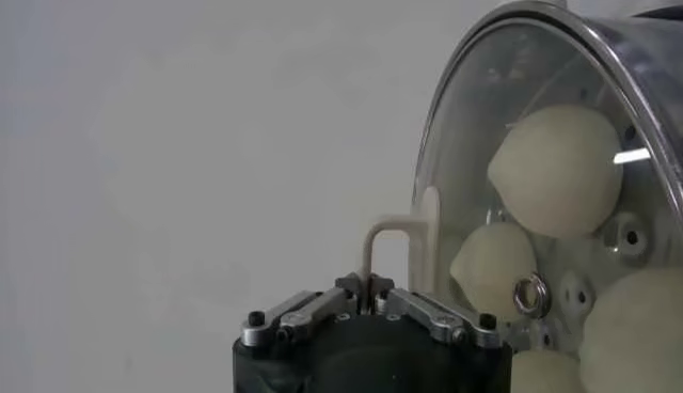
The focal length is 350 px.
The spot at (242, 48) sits 21.7 inches from the camera.
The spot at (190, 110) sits 21.7 inches from the camera.
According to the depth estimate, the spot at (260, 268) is 21.7 inches from the camera.
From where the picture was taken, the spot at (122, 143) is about 21.7 inches away.
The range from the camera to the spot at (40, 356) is 21.3 inches.
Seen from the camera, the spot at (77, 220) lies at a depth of 21.7 inches.
